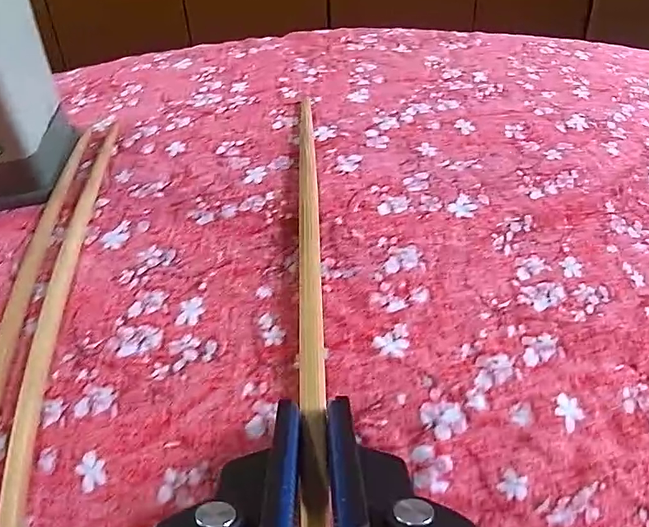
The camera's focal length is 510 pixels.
- the surface at (389, 35) camera distance (millimeters): 302
- dist the surface at (285, 169) to the surface at (523, 58) (millimeters): 187
- the surface at (506, 347)-to-surface at (523, 58) depth gap (millimeters): 143
- the surface at (285, 169) vs the surface at (211, 417) closest: surface at (211, 417)
- depth offset the surface at (14, 179) relative to the surface at (559, 461) (millimeters): 77
